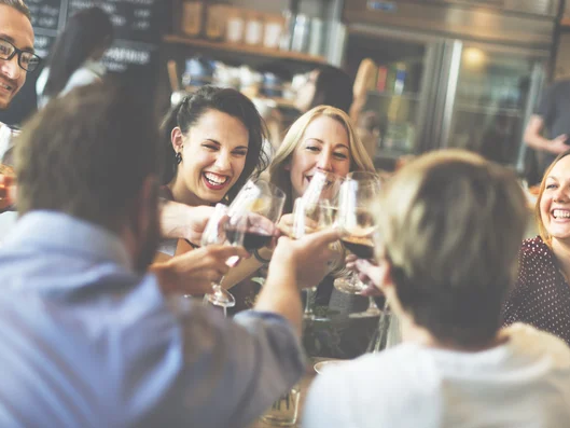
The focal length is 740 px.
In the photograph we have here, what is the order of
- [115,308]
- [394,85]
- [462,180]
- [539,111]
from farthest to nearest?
[394,85] > [539,111] > [462,180] > [115,308]

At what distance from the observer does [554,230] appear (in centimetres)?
218

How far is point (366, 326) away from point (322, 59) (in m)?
3.74

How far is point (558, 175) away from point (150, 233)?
1.61 m

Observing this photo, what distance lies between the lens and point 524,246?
2.24 meters

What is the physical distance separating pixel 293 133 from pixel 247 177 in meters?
0.21

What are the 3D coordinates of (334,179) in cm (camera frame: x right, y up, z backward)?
(12, 8, -171)

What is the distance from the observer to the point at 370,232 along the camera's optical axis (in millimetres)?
1325

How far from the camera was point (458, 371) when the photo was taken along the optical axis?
3.10ft

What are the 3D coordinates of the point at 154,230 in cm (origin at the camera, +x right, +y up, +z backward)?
(-16, -2, -93)

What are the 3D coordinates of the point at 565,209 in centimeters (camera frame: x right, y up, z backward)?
(82, 1, -216)

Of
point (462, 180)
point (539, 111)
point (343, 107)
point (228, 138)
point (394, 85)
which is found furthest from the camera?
point (394, 85)

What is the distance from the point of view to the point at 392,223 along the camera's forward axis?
0.99m

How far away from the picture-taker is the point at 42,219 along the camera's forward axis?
0.86m

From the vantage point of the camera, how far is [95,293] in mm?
828

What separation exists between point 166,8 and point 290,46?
0.92 metres

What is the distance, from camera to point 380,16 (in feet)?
16.6

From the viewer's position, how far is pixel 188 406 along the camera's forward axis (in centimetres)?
83

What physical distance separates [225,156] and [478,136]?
3.82 m

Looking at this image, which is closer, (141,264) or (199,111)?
(141,264)

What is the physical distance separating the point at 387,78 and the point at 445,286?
4781 mm

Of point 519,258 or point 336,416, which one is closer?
point 336,416

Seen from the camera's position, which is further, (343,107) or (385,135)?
(385,135)
